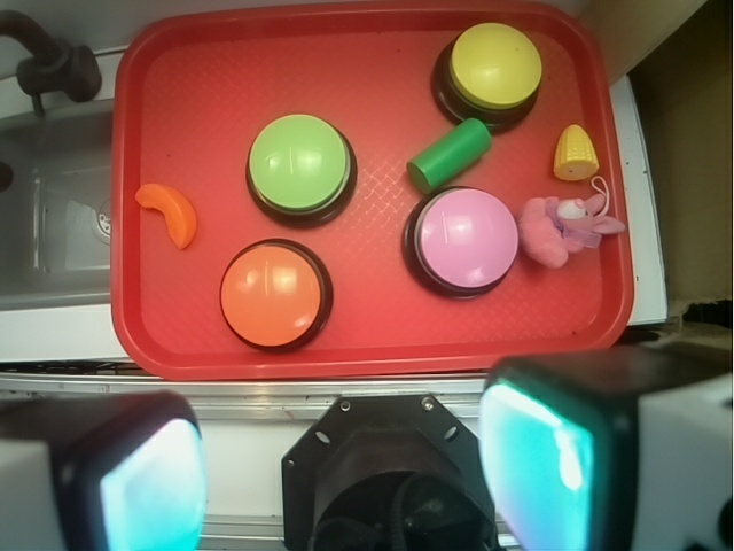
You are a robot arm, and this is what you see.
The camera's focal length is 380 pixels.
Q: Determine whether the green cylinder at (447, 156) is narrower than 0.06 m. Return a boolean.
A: true
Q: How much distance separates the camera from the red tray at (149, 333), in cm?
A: 29.8 cm
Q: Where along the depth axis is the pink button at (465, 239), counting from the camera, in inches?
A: 10.6 in
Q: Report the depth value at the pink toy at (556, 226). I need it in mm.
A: 279 mm
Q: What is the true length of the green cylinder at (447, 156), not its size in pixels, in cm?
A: 6.8 cm
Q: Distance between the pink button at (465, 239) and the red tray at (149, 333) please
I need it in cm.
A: 25.4 cm
